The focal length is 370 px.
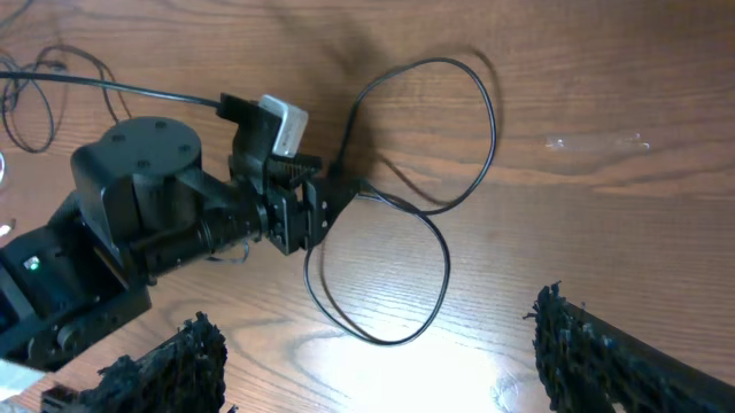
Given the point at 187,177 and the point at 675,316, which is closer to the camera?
the point at 187,177

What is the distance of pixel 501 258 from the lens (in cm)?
37.1

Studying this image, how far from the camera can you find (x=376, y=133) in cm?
41.9

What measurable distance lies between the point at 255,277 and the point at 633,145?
0.43 meters

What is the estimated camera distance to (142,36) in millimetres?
554

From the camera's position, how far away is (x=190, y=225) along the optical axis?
27.6 cm

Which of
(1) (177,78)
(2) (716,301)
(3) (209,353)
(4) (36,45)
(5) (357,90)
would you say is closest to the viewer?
(3) (209,353)

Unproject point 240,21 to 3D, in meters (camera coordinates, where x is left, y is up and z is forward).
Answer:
(0.162, 0.242, 0.488)

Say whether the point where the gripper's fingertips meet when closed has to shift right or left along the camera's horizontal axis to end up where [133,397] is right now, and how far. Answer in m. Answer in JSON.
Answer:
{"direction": "left", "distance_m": 0.039}

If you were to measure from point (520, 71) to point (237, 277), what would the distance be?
412 millimetres

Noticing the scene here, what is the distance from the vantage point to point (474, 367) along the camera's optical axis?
0.38 meters

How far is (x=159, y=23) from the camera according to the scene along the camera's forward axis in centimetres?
54.2

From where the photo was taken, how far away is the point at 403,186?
0.41 meters

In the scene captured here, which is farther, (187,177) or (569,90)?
(569,90)

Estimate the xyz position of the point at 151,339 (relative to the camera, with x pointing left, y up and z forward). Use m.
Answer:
(0.314, -0.198, 0.545)

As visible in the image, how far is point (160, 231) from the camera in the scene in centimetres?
26.2

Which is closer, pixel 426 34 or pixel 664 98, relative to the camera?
pixel 664 98

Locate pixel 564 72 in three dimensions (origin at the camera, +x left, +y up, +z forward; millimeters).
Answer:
(-190, 125, 351)

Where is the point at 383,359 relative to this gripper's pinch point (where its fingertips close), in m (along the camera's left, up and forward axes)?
(-0.022, -0.138, 0.321)

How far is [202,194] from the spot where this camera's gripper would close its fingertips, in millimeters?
213

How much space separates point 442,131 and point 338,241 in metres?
0.17

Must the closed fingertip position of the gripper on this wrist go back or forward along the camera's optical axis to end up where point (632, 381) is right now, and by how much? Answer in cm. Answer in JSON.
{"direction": "back", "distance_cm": 3.2}

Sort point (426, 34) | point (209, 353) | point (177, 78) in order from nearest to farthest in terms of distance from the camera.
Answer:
1. point (209, 353)
2. point (426, 34)
3. point (177, 78)

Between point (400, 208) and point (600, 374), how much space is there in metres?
0.34

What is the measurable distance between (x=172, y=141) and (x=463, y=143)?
26.9cm

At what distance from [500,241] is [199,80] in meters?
0.44

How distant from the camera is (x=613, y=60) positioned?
337mm
